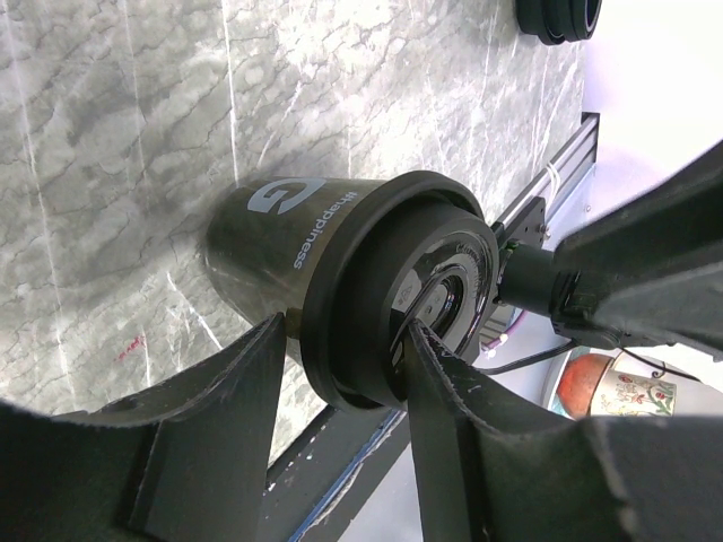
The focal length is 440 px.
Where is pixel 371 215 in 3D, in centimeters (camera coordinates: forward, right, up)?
(13.3, 0.3, 1.8)

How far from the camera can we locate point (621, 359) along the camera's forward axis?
74.1 cm

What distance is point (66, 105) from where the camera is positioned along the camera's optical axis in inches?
5.74

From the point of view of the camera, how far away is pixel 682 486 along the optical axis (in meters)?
0.030

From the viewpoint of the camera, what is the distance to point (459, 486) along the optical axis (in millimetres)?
62

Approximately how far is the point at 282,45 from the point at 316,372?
0.497 ft

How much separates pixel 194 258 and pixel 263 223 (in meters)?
0.050

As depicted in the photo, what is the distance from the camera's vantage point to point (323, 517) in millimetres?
325

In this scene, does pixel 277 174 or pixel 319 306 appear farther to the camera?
pixel 277 174

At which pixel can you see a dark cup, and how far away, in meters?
(266, 232), 0.162 meters

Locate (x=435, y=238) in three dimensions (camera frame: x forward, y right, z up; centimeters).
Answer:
(13.7, 2.3, 1.1)

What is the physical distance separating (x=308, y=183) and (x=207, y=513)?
0.124 metres

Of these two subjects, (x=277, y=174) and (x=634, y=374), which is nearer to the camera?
(x=277, y=174)

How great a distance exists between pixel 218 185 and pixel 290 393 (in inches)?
5.36

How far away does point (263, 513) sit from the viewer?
0.279 meters

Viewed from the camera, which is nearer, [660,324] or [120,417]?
[120,417]

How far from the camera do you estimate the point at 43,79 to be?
14.0cm

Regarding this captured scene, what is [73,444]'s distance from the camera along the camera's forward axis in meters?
0.044
